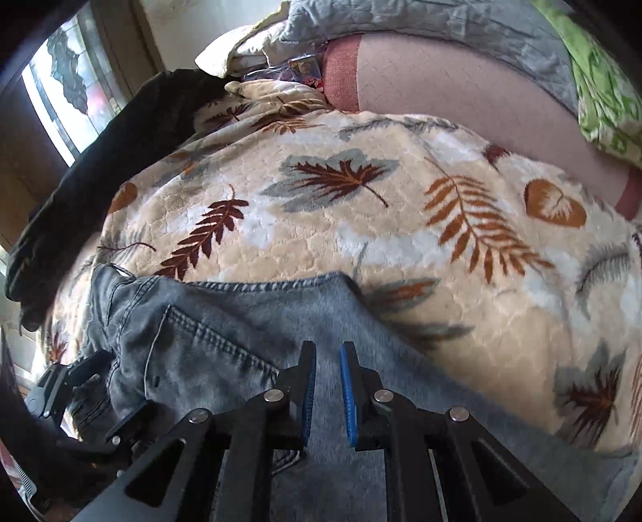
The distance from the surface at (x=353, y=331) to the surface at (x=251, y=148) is 33 centimetres.
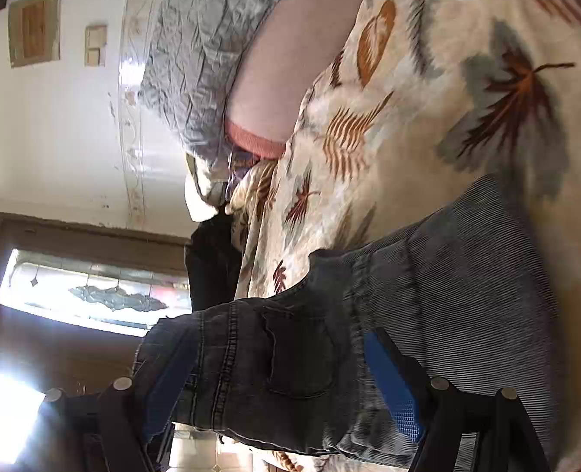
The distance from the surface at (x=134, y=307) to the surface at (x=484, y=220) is 143 centimetres.
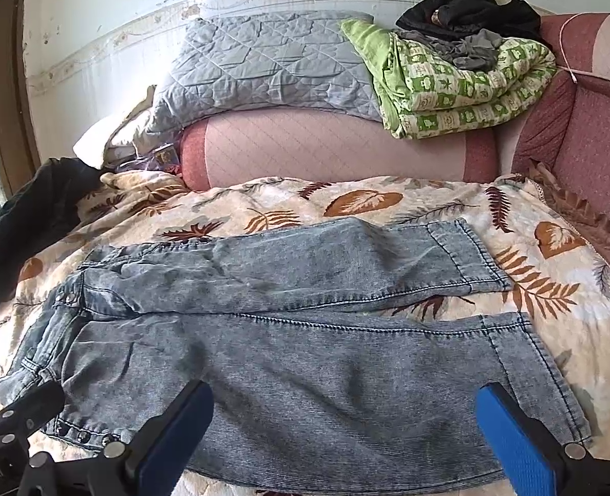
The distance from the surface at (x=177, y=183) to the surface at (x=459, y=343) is 75 centimetres.
